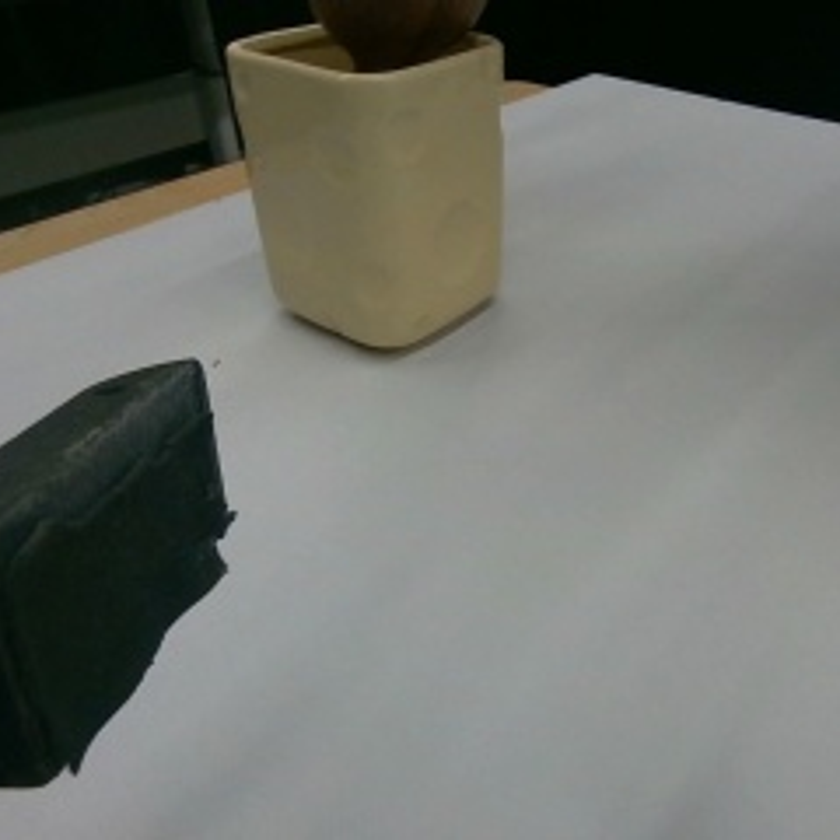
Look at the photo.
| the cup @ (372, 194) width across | 9.7 cm |
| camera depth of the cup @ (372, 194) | 26.6 cm |
